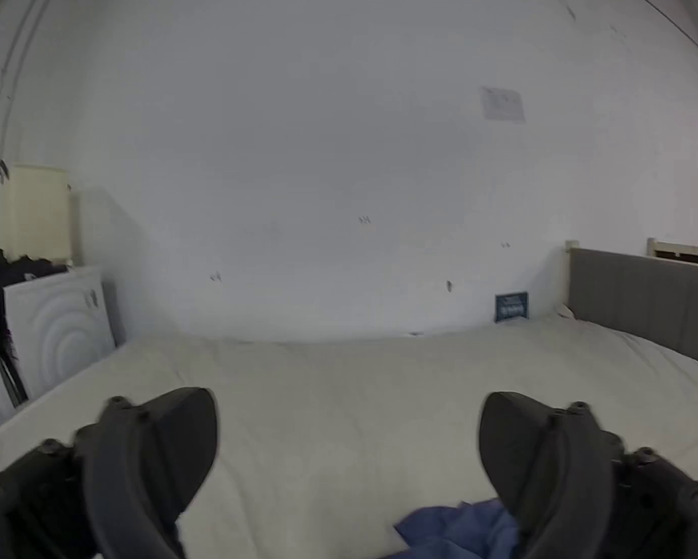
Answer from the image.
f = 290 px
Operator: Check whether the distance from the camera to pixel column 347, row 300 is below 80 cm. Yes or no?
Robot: No.
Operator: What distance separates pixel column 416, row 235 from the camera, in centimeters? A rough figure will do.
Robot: 110 cm.
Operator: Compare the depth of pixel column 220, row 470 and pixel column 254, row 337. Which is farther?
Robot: Pixel column 254, row 337.
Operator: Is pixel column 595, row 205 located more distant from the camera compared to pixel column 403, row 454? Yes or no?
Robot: Yes.
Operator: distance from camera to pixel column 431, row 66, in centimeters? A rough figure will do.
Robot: 97 cm.
